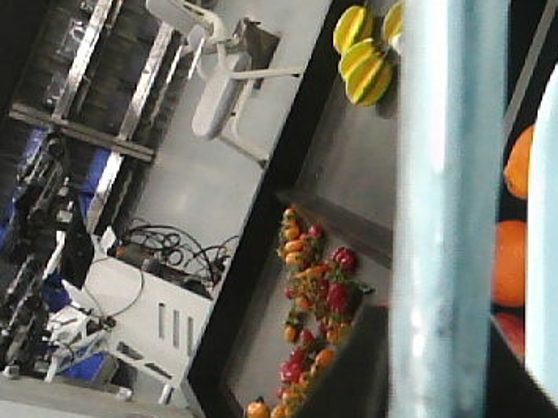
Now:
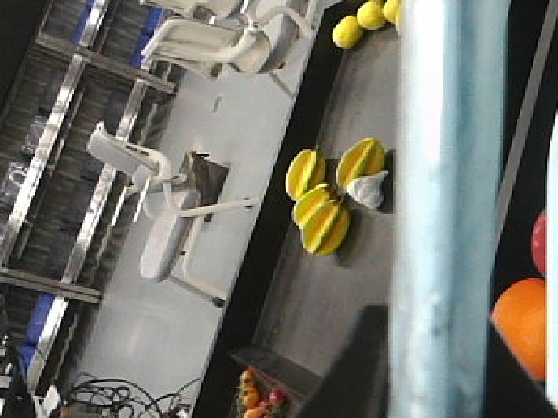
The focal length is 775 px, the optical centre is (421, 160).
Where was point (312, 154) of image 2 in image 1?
[360, 10]
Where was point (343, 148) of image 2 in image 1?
[390, 5]
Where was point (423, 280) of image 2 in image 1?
moved
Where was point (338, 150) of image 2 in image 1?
[386, 7]
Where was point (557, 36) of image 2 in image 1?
out of view
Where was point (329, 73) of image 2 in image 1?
out of view
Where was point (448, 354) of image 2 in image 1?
moved
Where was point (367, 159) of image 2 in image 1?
hidden
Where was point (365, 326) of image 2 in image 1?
on the gripper
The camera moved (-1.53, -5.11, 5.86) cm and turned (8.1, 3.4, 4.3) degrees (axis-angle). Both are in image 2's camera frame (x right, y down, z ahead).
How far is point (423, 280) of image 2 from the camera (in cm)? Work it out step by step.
Match in image 1: it moved, so can't triangulate
Depth by eye ≈ 7.8 cm
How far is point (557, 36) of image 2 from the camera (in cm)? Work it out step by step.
Match in image 1: out of view, so can't triangulate
Depth by eye ≈ 85.8 cm
